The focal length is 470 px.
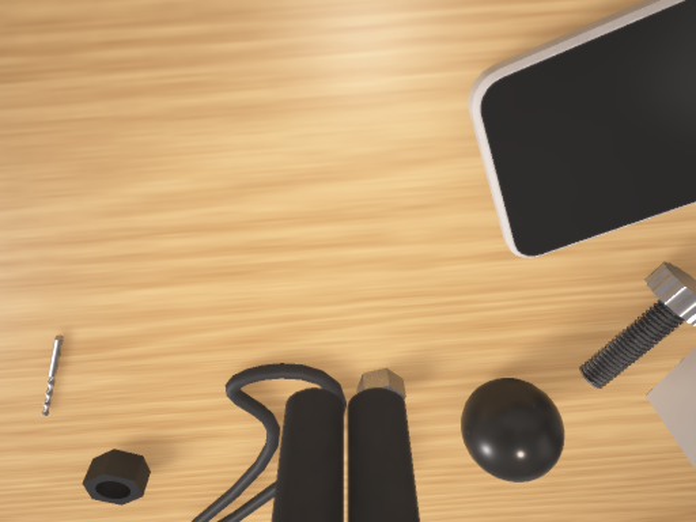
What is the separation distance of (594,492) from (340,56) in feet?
0.951

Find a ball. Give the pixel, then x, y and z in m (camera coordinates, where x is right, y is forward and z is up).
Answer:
[513, 430], at (0.065, 0.187, -0.067)

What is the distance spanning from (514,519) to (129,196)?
29.4cm

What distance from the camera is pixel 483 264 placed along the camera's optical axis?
181 millimetres

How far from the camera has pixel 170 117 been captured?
14.3 centimetres

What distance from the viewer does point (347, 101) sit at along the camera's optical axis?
0.468ft

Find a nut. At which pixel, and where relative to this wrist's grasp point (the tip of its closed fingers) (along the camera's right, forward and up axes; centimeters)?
[118,471], offset (-11.2, 13.6, -7.2)

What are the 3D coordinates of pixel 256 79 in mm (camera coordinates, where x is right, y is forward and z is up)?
(-27, 138, 53)

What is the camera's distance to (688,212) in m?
0.171

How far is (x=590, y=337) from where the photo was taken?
8.13 inches

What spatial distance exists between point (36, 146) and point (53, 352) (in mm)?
91

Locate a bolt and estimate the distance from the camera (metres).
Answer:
(646, 326), 0.181 metres

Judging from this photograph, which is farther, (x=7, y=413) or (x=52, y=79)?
(x=7, y=413)

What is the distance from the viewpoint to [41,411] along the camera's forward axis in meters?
0.219

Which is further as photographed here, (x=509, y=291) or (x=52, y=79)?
(x=509, y=291)

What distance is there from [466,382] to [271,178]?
0.133m

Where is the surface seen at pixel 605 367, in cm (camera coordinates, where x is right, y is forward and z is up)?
(10.4, 19.1, -4.3)

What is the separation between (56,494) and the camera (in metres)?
0.260

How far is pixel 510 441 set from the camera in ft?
0.611

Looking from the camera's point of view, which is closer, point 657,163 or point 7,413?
point 657,163
